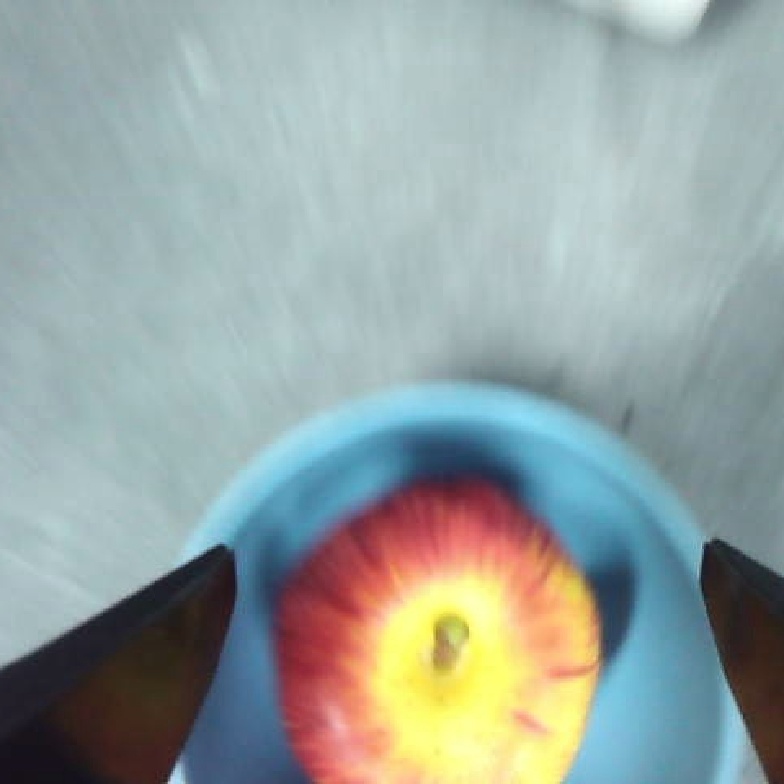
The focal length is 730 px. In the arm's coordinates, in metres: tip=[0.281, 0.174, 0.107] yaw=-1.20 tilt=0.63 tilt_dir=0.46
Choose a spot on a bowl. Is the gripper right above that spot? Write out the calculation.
Bowl: pixel (652, 572)
Going straight down, the gripper lands at: (479, 569)
Gap right in the image ~ 0.040 m
Gap up in the image ~ 0.001 m
Image right, in the arm's axes = (cos(yaw), sin(yaw)) = (cos(-1.20), sin(-1.20)) = (0.362, -0.932)
Image up, in the arm's axes = (-sin(yaw), cos(yaw)) = (0.932, 0.362)
Move = gap right * image right + gap up * image up = 0.040 * (0.362, -0.932) + 0.001 * (0.932, 0.362) = (0.015, -0.037) m
New position = tip + move = (0.281, 0.174) + (0.015, -0.037) = (0.296, 0.137) m
Distance to move = sqrt(0.015**2 + (-0.037)**2) = 0.040 m
Lined up (within 0.02 m)? 0.040 >= 0.02, so no
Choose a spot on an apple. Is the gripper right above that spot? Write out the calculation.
Apple: pixel (443, 655)
Going straight down, the gripper lands at: (479, 569)
Gap right in the image ~ -0.006 m
Gap up in the image ~ -0.016 m
Image right, in the arm's axes = (cos(yaw), sin(yaw)) = (cos(-1.20), sin(-1.20)) = (0.362, -0.932)
Image up, in the arm's axes = (-sin(yaw), cos(yaw)) = (0.932, 0.362)
Move = gap right * image right + gap up * image up = -0.006 * (0.362, -0.932) + (-0.016) * (0.932, 0.362) = (-0.017, 0.000) m
New position = tip + move = (0.281, 0.174) + (-0.017, 0.000) = (0.264, 0.174) m
Distance to move = sqrt((-0.017)**2 + 0.000**2) = 0.017 m
Lined up (within 0.02 m)? 0.017 < 0.02, so yes
